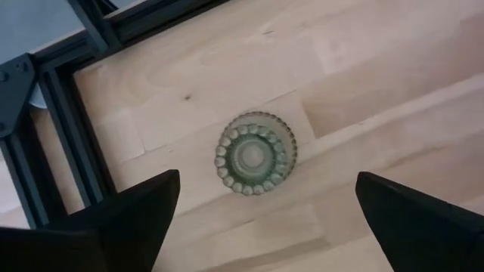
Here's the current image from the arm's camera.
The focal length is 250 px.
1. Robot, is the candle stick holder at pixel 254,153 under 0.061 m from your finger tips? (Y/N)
Y
